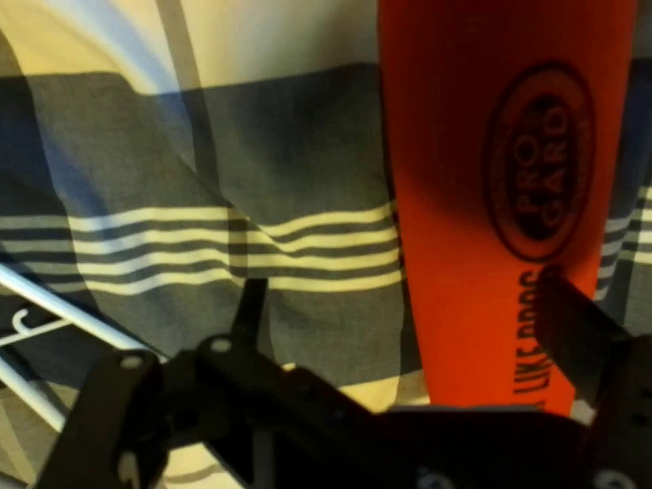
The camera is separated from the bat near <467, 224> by 7 inches.
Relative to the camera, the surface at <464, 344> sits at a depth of 9 inches.
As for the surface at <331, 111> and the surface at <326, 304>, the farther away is the surface at <326, 304>.
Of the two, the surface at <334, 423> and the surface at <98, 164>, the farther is the surface at <98, 164>.
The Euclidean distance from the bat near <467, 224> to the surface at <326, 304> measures 3 inches.
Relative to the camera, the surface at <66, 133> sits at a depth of 8 inches.
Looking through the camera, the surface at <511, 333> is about 8 inches away.
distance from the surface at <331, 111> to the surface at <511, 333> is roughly 5 inches
